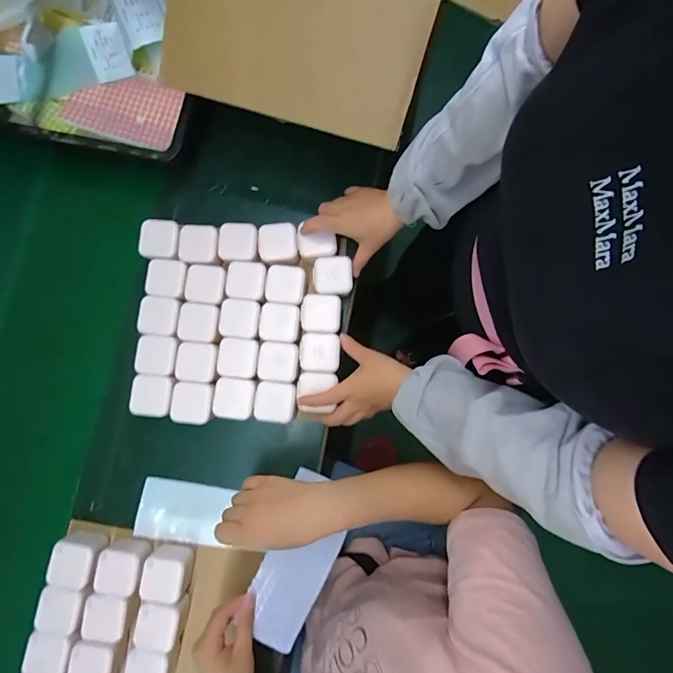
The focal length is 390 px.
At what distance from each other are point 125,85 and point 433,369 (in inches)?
24.80

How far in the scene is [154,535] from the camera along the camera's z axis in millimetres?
561

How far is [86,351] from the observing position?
2.539 ft

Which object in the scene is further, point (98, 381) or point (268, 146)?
point (98, 381)

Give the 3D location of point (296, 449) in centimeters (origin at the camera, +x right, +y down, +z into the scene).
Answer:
(-6.3, 17.5, 62.4)

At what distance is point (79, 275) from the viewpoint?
71.6 centimetres

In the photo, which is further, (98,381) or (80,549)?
(98,381)

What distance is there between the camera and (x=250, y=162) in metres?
0.59

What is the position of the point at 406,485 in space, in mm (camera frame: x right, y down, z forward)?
(81, 173, 470)

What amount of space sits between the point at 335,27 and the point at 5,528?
94.3 centimetres

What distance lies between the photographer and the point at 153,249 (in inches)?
21.61

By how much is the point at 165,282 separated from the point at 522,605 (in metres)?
0.56

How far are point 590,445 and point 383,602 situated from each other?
31.2cm

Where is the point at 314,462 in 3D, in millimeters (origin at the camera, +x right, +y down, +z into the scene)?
(-34, 191, 609)

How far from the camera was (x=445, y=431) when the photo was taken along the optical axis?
1.366ft

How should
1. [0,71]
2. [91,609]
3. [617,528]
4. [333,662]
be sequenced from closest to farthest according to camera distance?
[617,528]
[333,662]
[91,609]
[0,71]

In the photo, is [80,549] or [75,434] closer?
[80,549]

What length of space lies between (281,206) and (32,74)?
44.7 centimetres

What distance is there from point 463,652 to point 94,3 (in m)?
0.98

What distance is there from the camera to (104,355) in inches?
31.12

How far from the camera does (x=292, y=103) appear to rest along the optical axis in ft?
1.46

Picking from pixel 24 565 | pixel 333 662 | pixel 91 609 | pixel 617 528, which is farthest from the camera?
pixel 24 565

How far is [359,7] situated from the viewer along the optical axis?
40.2 centimetres
